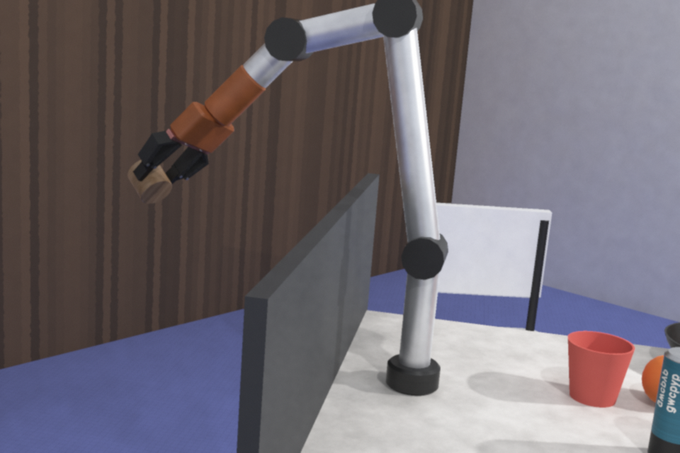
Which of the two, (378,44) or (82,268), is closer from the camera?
(82,268)

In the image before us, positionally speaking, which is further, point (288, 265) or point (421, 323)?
point (421, 323)

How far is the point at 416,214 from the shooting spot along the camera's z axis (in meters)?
1.06

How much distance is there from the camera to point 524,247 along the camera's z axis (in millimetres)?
2540

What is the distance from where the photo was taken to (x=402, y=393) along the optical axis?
3.609ft

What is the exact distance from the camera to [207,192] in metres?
3.69

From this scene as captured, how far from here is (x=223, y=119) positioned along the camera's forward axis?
3.632 ft

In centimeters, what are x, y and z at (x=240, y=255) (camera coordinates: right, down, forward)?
(-47.9, 13.8, 392.2)

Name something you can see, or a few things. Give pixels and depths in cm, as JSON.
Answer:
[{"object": "cylinder", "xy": [151, 185], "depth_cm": 112.8}]

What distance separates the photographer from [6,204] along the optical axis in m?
2.98

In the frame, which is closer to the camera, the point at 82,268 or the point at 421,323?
the point at 421,323

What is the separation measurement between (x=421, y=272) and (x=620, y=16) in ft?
12.41

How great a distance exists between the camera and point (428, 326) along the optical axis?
3.587 ft

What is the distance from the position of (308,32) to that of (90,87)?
7.540ft

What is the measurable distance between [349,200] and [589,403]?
429mm

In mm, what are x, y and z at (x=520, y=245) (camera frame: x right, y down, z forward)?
(563, 58, 2538)

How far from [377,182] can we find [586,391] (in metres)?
0.49

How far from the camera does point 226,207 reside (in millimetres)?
3792
